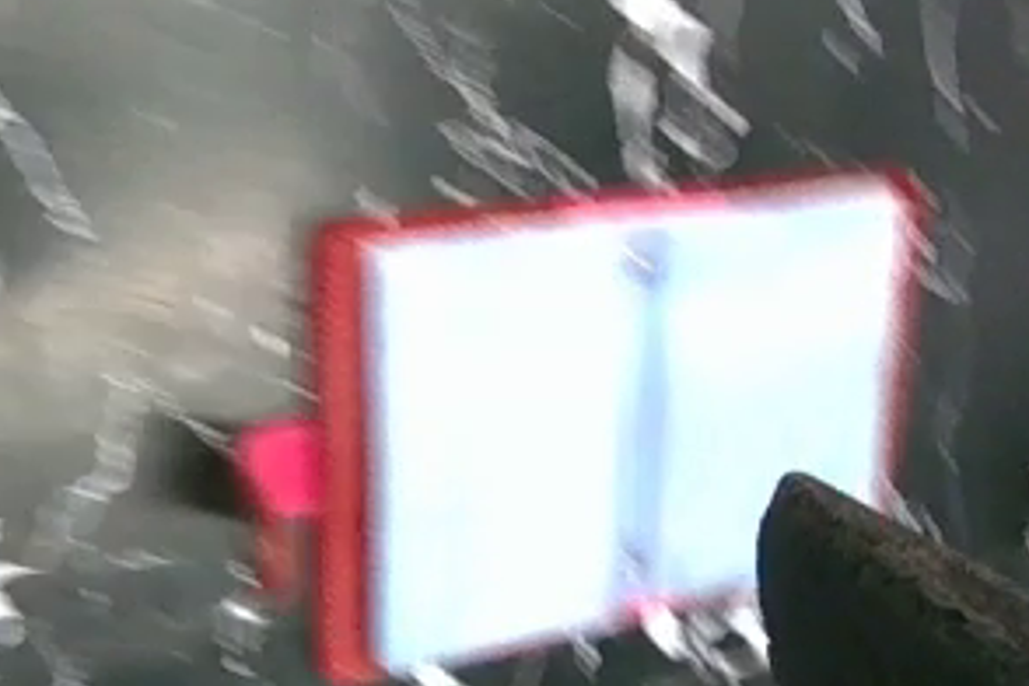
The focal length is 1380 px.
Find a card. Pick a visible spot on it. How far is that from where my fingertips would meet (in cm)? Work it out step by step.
Where the fingertips would meet: pixel (347, 492), depth ~ 14.9 cm
Card: pixel (572, 393), depth ~ 30.9 cm
Forward = object depth - fingertip depth = 30.9 - 14.9 = 16.0 cm
Right of the fingertips ~ 4.8 cm
Down from the fingertips ~ -0.2 cm
Total distance = sqrt(forward**2 + right**2 + down**2) = sqrt(16.0**2 + 4.8**2 + (-0.2)**2) = 16.7 cm
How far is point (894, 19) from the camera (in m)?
0.33
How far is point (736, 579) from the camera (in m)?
0.34
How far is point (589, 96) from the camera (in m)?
0.30
